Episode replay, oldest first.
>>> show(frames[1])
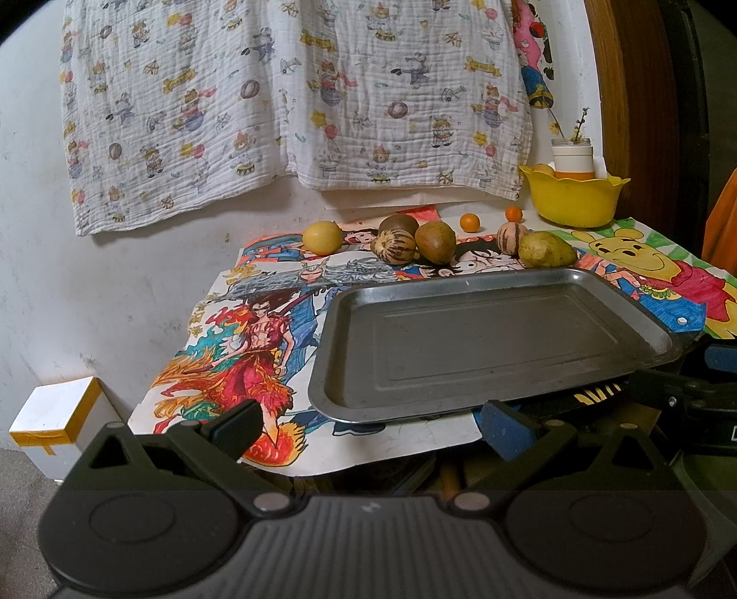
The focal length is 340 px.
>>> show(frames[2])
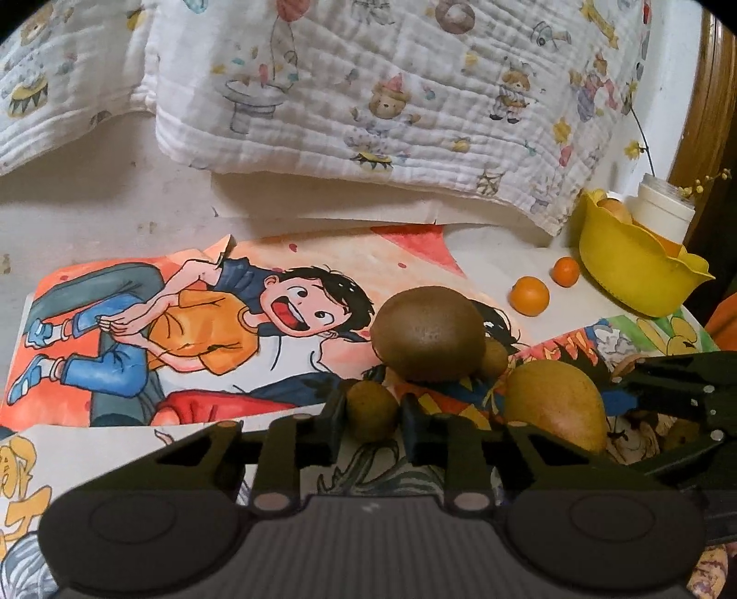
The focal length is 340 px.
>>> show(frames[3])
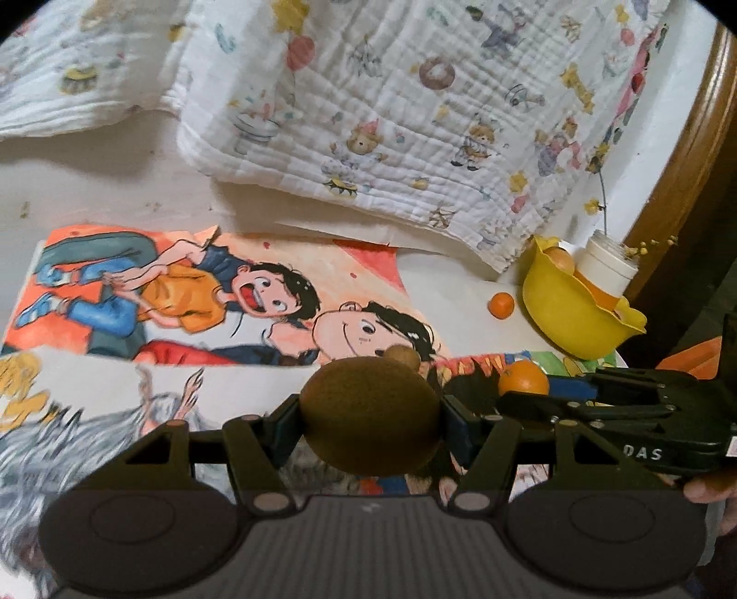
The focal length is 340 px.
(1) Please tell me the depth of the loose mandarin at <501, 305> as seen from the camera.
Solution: It's about 0.415 m away.
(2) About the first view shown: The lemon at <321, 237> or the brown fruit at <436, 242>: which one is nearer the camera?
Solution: The brown fruit, by the look of it.
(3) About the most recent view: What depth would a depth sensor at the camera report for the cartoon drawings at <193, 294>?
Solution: It's about 0.248 m away.
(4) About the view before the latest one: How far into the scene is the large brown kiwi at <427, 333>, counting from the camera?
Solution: The camera is 0.184 m from the large brown kiwi at <427, 333>.
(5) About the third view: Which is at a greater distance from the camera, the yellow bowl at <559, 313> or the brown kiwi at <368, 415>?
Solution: The yellow bowl is more distant.
